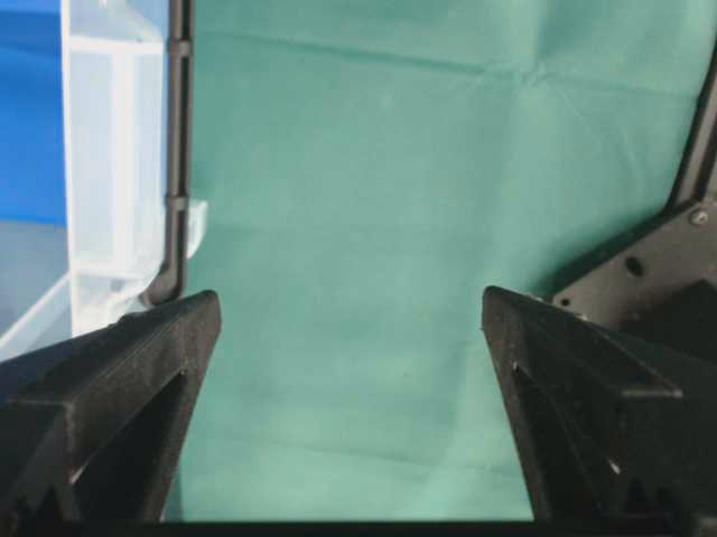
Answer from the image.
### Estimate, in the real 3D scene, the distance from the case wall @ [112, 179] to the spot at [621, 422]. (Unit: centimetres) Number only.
17.4

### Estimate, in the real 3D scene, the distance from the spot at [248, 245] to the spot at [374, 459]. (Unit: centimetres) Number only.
16.1

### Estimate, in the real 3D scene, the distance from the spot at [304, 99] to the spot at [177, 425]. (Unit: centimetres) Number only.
27.3

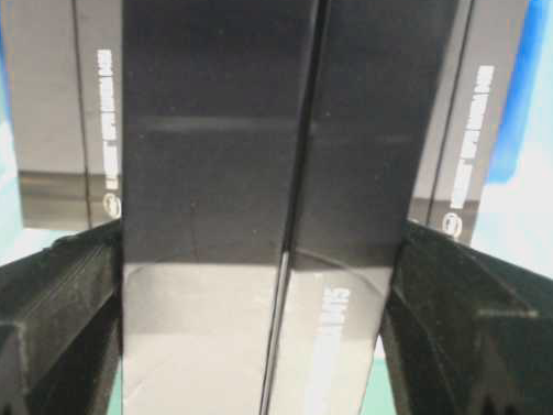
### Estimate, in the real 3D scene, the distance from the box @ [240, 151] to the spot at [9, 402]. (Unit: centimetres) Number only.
5.4

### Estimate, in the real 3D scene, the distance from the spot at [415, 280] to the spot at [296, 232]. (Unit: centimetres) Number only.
2.3

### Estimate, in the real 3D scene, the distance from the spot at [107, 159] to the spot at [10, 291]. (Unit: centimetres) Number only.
20.6

